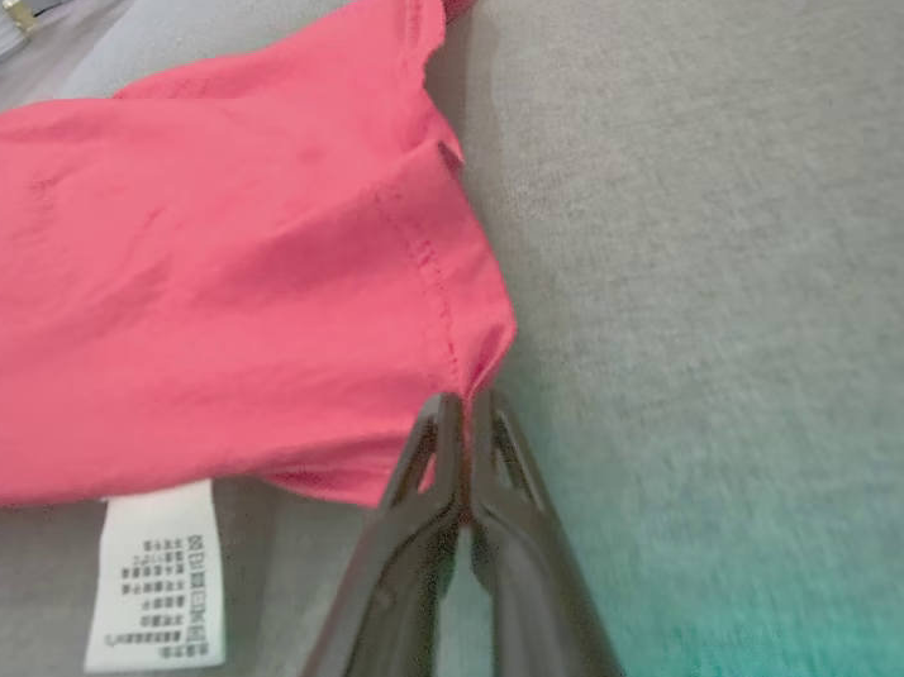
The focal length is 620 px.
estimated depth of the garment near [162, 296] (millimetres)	179
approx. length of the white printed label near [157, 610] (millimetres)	32
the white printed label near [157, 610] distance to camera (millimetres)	110
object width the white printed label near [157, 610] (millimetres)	23
